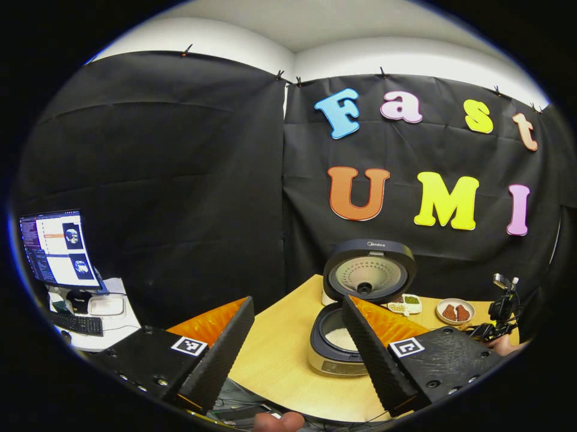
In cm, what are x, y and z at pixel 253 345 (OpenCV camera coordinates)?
(-11.3, 43.1, 43.8)

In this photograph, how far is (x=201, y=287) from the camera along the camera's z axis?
803mm

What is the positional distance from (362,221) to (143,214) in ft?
3.213

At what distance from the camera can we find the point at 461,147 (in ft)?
1.896

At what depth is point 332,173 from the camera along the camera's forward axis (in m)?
0.936

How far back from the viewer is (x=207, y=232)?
2.656ft

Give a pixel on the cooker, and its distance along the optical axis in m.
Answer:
(343,336), 0.404 m

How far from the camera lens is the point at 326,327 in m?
0.407

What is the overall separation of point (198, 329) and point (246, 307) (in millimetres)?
46

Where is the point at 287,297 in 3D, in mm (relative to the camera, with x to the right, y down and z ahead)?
(-9, 378, 720)

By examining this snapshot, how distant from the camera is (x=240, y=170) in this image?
872mm

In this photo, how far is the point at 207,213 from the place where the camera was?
800 mm

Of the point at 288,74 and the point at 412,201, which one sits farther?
the point at 288,74

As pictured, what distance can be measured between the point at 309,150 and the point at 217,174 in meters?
0.507

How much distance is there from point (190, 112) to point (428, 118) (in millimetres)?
1127

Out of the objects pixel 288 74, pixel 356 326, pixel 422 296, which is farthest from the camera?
pixel 288 74

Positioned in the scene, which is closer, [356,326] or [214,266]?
[356,326]

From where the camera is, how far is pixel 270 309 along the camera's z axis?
631mm
